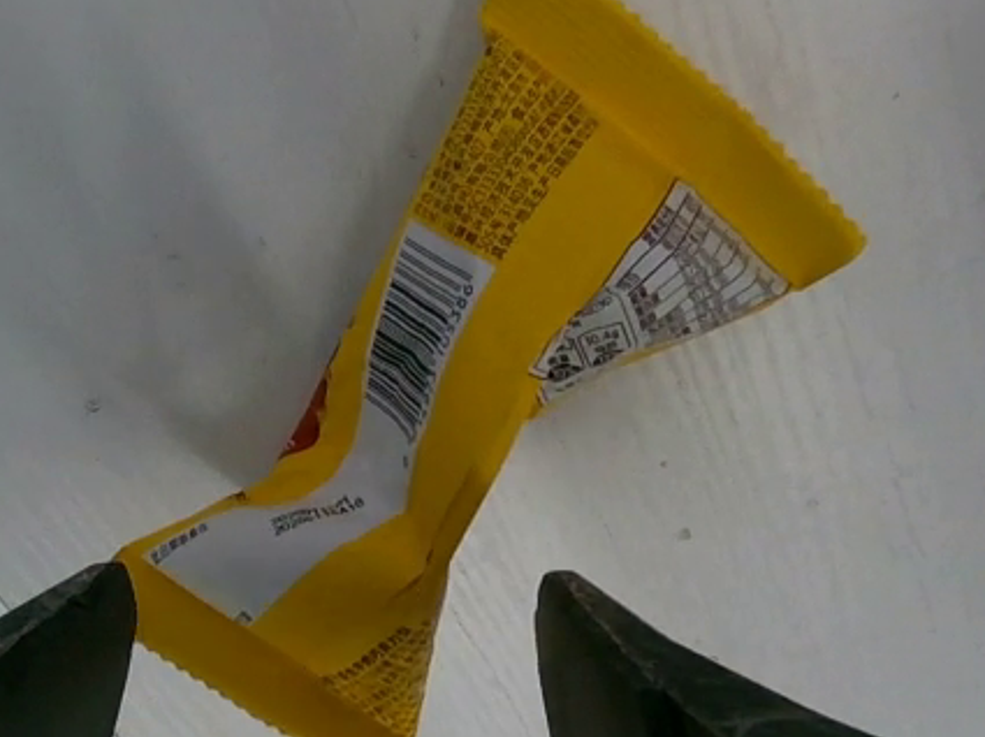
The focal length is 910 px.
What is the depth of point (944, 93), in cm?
14.3
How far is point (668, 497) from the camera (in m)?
0.180
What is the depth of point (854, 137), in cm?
14.7
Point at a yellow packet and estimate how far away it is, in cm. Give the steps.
Pixel: (603, 212)
Edges: (196, 675), (705, 79)
Span in pixels = sqrt((705 - 196)**2 + (675 - 79)**2) = 784 px
Physical span ~ 12.5 cm
Distance = focal length * physical span / span in pixels = 910 * 12.5 / 784 = 14.5 cm
